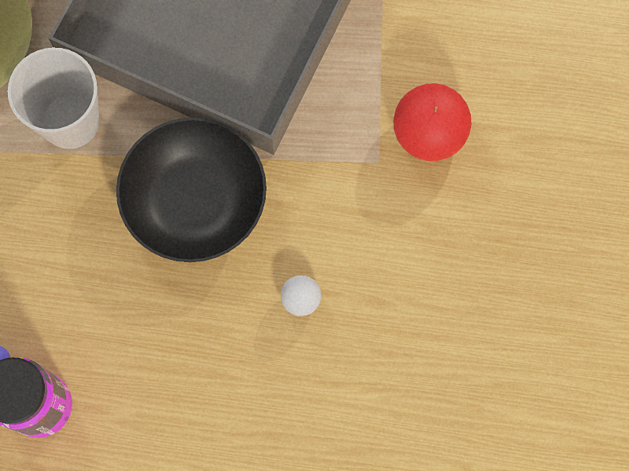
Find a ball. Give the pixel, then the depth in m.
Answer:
[300,295], 1.301 m

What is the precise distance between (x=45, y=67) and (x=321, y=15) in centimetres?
29.0

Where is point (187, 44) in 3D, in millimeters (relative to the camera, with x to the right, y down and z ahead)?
(-131, -198, 1397)

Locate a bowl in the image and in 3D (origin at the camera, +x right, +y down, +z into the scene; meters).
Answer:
[191,189], at (-0.124, -0.046, 1.361)

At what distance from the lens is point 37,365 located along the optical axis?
1.212 metres

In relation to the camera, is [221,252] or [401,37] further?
[401,37]

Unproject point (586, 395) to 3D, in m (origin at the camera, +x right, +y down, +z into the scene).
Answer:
(0.266, 0.156, 1.319)

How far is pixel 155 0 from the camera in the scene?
55.43 inches

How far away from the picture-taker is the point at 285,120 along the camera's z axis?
4.424ft

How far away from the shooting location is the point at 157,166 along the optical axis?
135.9 cm

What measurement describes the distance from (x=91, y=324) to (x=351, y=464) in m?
0.290

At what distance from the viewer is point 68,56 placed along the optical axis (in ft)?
4.278

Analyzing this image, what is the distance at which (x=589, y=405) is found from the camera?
131.6 centimetres

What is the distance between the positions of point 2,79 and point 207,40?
8.33 inches

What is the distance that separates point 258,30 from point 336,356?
1.147 feet

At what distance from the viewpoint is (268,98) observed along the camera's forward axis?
1.384m

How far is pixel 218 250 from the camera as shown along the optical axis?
1318 millimetres
